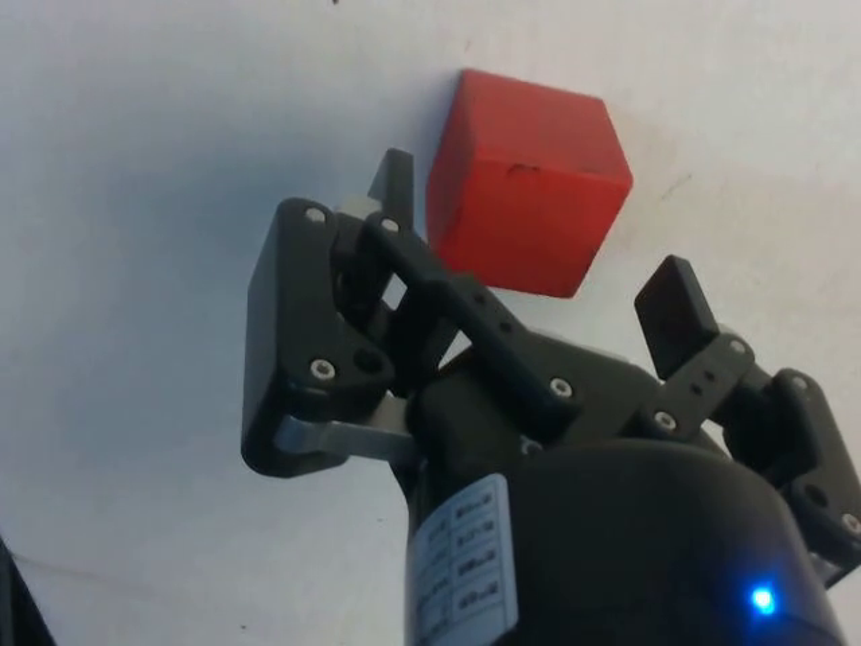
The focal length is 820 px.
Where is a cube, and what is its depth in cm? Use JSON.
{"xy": [530, 181], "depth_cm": 22.8}
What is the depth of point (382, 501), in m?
0.439
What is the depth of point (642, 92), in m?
0.277
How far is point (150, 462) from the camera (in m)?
0.406
